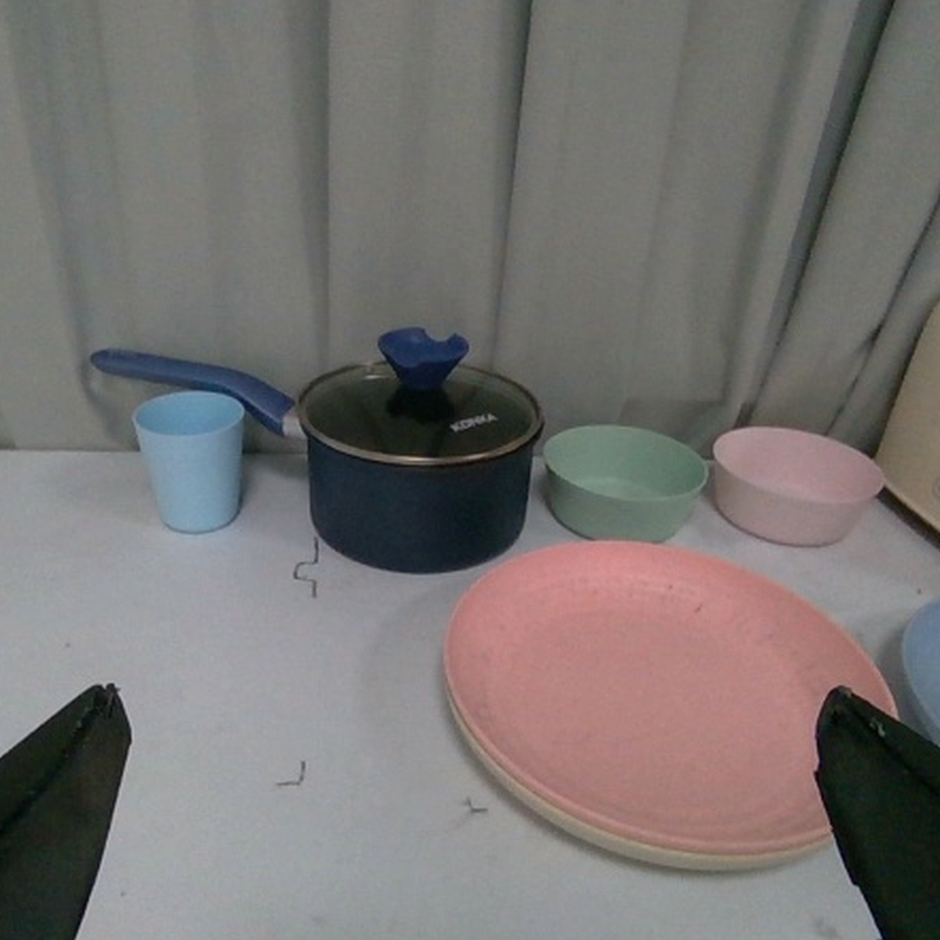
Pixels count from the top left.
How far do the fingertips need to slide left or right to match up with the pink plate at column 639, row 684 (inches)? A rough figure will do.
Just about 5 inches to the right.
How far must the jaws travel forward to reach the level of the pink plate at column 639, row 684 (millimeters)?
Approx. 280 millimeters.
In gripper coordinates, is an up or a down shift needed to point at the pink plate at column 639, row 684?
It's down in the gripper's frame.
